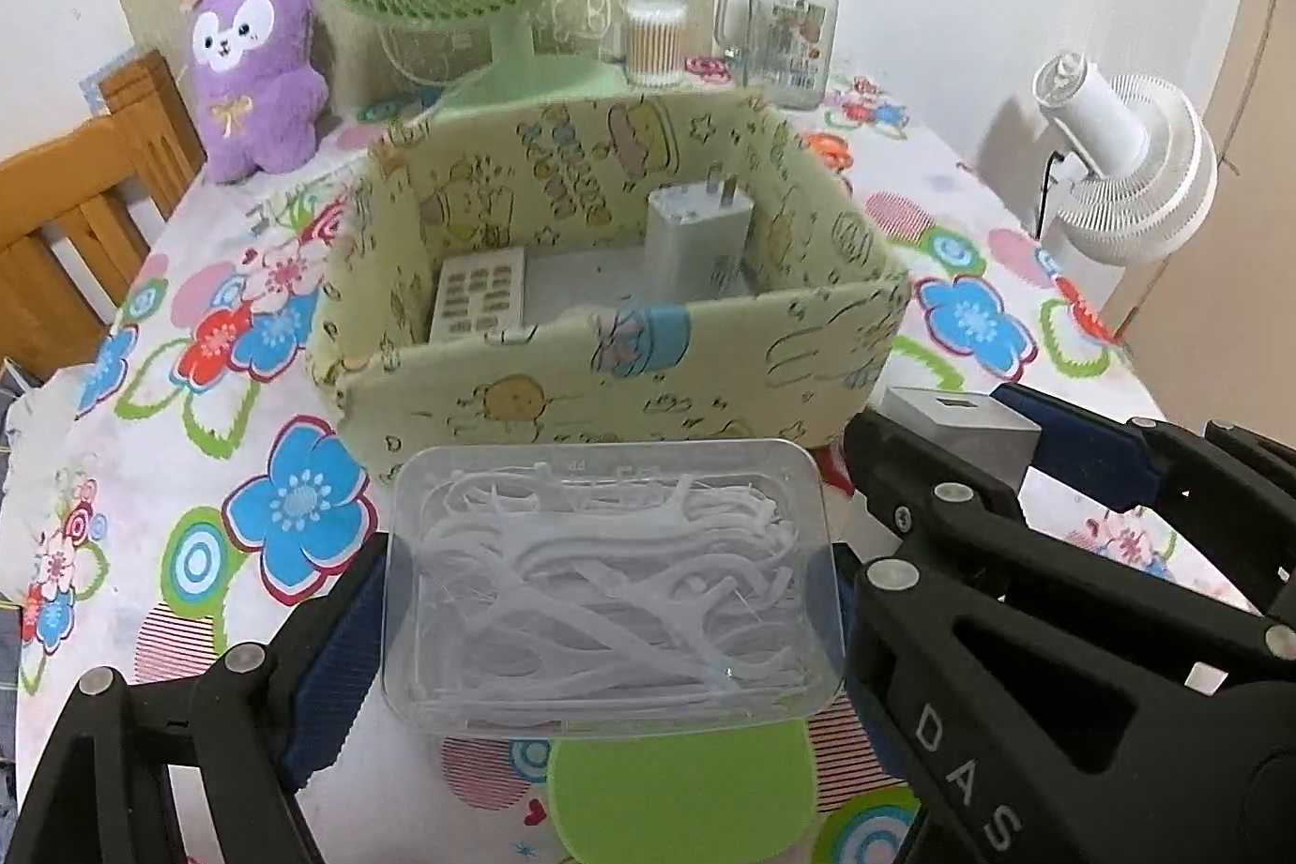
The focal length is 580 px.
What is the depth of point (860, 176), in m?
0.39
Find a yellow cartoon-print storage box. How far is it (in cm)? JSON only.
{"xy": [599, 387], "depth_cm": 17.5}
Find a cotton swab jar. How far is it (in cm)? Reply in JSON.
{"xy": [652, 45], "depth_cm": 45.3}
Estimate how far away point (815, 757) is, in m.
0.17
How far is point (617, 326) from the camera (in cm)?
16.2
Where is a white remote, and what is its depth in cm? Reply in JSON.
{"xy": [479, 294], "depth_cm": 27.8}
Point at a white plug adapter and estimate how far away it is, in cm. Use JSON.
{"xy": [697, 242], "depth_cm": 26.0}
